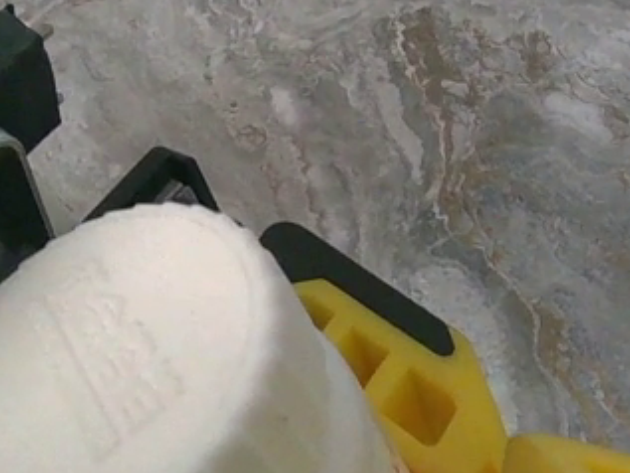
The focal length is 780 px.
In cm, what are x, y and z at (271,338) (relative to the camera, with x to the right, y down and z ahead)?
(-0.4, 0.9, 7.0)

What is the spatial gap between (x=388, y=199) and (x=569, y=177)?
0.083 m

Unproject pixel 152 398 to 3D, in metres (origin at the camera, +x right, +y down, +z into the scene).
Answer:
(-0.014, 0.014, 0.068)

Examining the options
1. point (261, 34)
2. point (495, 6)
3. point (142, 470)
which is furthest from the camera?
point (261, 34)

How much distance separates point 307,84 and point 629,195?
184 mm

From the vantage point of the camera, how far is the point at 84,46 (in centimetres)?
54.2

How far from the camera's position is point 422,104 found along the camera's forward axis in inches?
16.01

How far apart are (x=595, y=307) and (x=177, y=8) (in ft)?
1.111

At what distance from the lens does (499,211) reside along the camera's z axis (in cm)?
36.3

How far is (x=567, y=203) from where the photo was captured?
0.353 m

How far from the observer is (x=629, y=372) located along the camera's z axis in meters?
0.312

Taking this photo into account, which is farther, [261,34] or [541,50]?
[261,34]

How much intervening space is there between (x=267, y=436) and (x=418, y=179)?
1.068 ft

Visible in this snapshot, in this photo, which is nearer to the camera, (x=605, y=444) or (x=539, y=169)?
(x=605, y=444)

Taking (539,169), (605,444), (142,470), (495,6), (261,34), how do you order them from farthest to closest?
(261,34) > (495,6) > (539,169) > (605,444) > (142,470)

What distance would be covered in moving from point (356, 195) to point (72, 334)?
0.324 m

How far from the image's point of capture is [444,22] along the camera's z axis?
1.404 feet

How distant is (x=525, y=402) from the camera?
12.61 inches

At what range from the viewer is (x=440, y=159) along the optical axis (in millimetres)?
388

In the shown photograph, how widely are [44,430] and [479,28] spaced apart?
15.18 inches

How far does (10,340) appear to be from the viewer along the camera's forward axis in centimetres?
7.8

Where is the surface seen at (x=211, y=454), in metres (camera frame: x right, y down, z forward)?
(-0.009, 0.018, 0.064)

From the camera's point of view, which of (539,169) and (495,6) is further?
(495,6)
